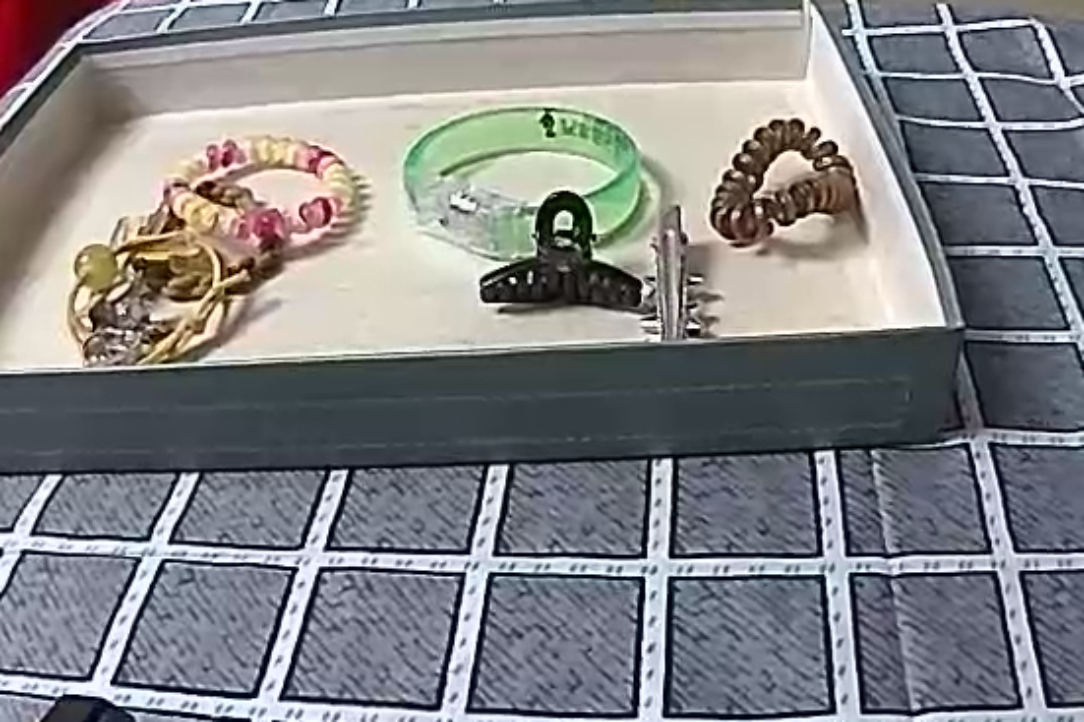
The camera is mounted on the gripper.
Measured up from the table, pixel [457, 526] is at 0 mm.
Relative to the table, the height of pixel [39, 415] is 20 mm.
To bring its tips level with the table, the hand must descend 89 mm.
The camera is 198 mm above the table.
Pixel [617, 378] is 25 mm above the table.
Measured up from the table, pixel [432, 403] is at 20 mm.
